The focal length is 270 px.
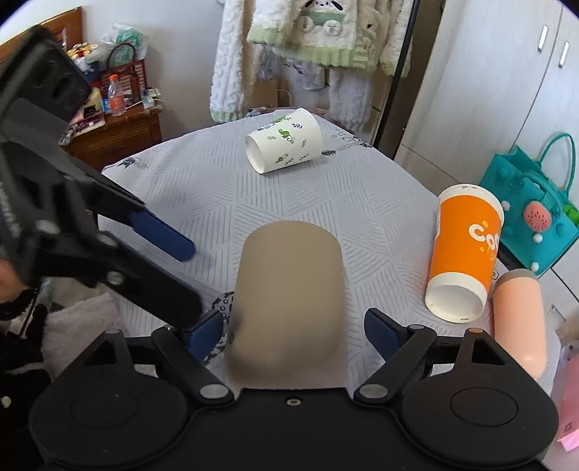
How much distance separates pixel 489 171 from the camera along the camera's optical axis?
51.4cm

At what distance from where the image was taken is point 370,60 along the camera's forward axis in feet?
2.04

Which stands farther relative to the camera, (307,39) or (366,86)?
(366,86)

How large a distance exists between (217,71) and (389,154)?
0.84 meters

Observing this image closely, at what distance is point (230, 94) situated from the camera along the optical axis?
82.1cm

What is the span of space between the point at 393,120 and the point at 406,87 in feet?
0.57

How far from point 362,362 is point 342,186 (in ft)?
0.71

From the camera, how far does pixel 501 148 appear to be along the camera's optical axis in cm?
57.9

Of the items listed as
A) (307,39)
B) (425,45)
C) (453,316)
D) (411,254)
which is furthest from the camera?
(425,45)

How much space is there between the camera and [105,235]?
0.257 feet

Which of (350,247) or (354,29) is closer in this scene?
(350,247)

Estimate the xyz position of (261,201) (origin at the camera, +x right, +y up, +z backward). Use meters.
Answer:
(-0.033, 0.056, -0.293)

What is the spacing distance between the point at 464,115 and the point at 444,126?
0.283ft

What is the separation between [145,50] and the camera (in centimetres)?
82.6

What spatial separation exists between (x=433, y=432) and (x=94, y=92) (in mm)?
1305

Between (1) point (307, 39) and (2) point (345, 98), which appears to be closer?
(1) point (307, 39)

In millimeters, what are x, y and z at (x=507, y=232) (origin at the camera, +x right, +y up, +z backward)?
(559, 51, -529)

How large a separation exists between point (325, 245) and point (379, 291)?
0.11 m

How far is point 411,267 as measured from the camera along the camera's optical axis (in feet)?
0.86

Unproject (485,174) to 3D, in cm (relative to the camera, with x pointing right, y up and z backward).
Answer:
(49.0, 19.7, -52.8)

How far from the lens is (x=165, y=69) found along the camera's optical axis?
101.3 cm

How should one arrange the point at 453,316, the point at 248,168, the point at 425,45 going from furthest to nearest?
the point at 425,45 → the point at 248,168 → the point at 453,316

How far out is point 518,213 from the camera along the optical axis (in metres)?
0.48
